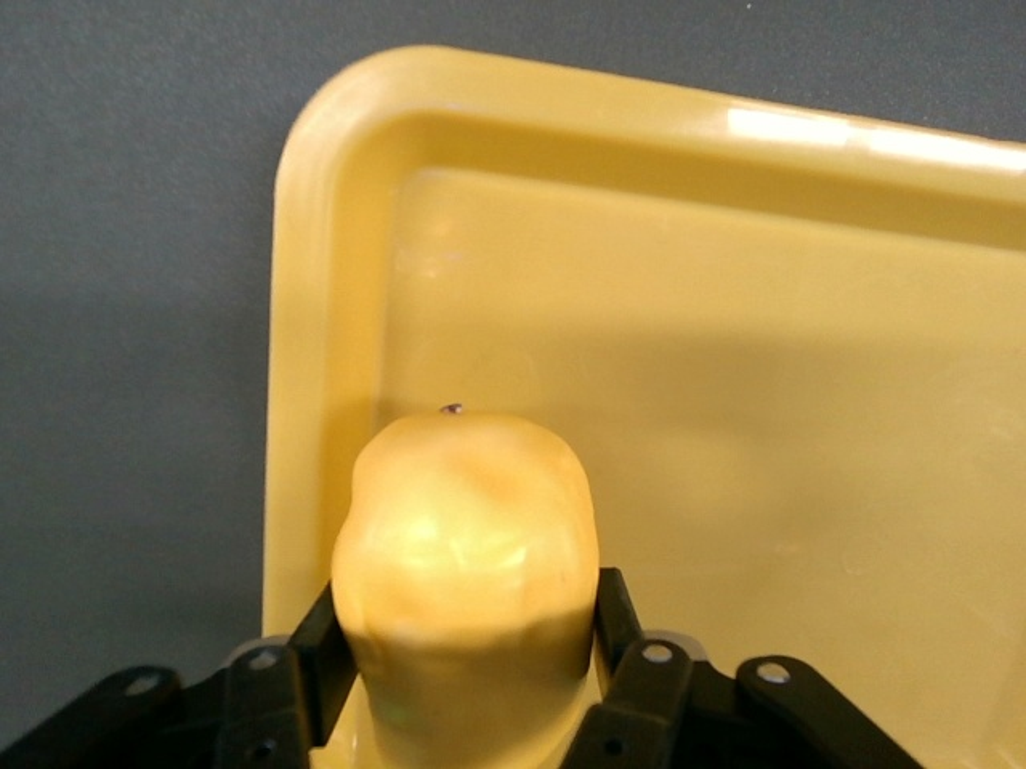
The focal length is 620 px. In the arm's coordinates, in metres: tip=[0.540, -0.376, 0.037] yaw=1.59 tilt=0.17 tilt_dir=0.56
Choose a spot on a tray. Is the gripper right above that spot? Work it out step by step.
Tray: pixel (757, 303)
Going straight down, the gripper lands at: (479, 626)
Error right in the picture: about 0.088 m
Error up in the picture: about 0.079 m
Picture right, in the arm's axes = (cos(yaw), sin(yaw)) = (cos(1.59), sin(1.59)) = (-0.019, 1.000)
Picture up, in the arm's axes = (-sin(yaw), cos(yaw)) = (-1.000, -0.019)
Move = error right * picture right + error up * picture up = 0.088 * (-0.019, 1.000) + 0.079 * (-1.000, -0.019) = (-0.081, 0.086) m
Goal = tip + move = (0.540, -0.376) + (-0.081, 0.086) = (0.459, -0.290) m
Distance to move = sqrt((-0.081)^2 + 0.086^2) = 0.118 m
Lined up (within 0.02 m)? 0.118 >= 0.02, so no
